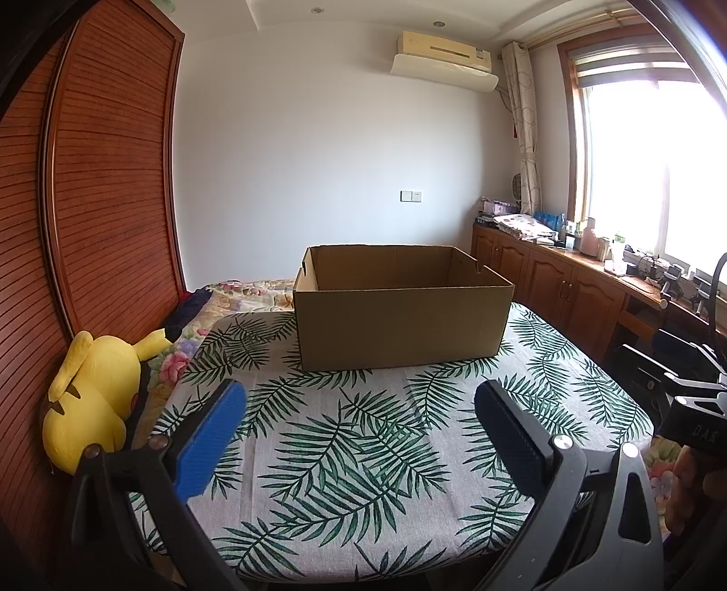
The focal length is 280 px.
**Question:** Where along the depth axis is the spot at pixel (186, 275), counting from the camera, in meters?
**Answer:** 2.044 m

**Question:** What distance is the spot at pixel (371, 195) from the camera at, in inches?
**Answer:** 80.2 in

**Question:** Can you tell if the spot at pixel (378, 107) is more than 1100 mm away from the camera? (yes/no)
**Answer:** yes

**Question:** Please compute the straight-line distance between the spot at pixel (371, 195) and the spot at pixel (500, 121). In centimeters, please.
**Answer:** 139.4 cm

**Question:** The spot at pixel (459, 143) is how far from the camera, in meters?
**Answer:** 1.937 m

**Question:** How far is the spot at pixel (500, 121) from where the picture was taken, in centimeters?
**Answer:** 186.5 cm

